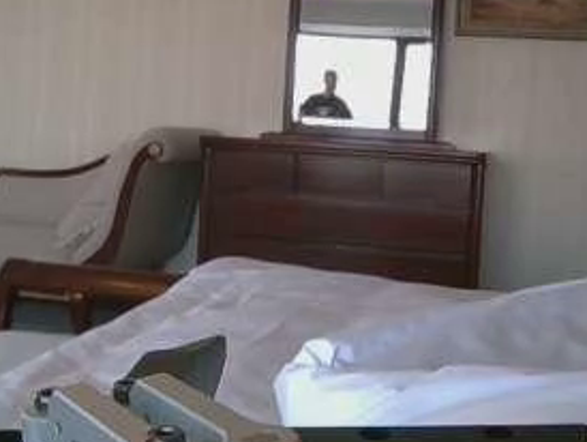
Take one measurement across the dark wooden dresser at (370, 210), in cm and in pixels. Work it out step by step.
Physical span ≈ 111.9 cm
Edges: (203, 201), (481, 217)
Apparent span = √((481 - 203)² + (217 - 201)²) = 278 px
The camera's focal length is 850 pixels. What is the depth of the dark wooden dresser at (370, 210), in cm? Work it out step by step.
Depth = focal length · physical span / apparent span = 850 · 111.9 / 278 = 342.1 cm
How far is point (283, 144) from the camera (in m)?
3.382
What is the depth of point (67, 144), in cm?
399.6
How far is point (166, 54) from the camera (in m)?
3.921
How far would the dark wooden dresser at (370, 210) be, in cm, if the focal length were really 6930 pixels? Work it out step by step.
Depth = focal length · physical span / apparent span = 6930 · 111.9 / 278 = 2789.4 cm
